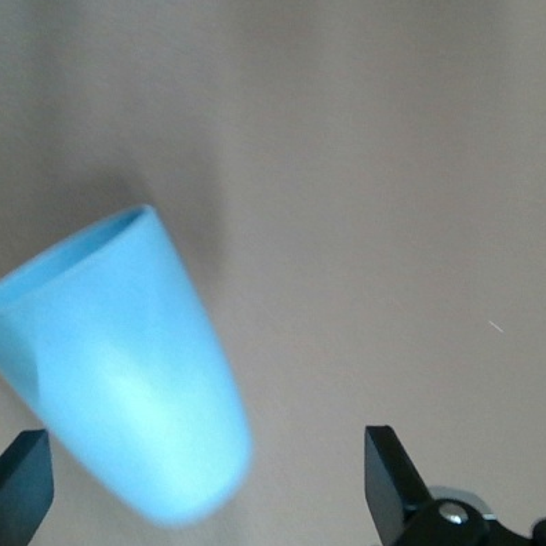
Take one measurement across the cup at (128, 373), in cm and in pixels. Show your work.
Actual span ≈ 11.4 cm
Edge pixels: (48, 250), (215, 508)
Span in the image = sqrt((215 - 48)^2 + (508 - 250)^2) = 307 px
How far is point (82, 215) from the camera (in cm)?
23.3
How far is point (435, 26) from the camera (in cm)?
27.6
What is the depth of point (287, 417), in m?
0.262
